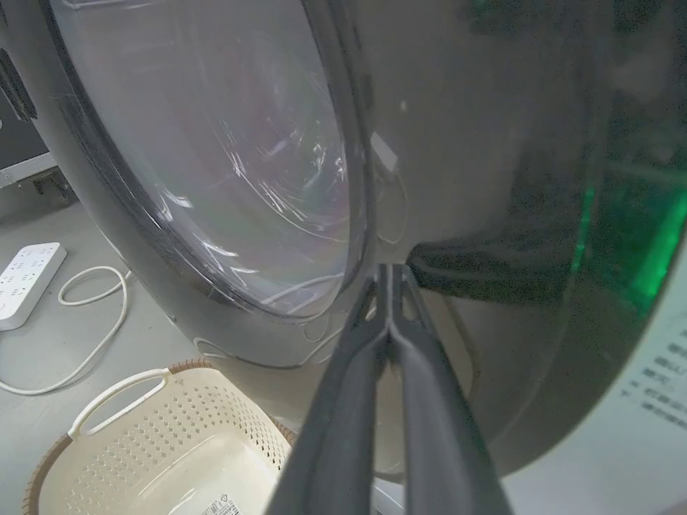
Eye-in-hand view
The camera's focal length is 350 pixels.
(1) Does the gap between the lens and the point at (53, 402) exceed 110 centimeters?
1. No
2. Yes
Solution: 1
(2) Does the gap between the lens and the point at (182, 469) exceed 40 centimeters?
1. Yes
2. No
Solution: 1
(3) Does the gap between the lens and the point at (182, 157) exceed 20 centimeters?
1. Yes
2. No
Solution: 1
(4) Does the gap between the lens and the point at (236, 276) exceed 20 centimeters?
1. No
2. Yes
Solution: 2
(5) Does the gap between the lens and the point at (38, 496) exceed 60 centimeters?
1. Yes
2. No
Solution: 2
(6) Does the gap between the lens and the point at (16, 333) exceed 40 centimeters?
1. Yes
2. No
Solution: 1
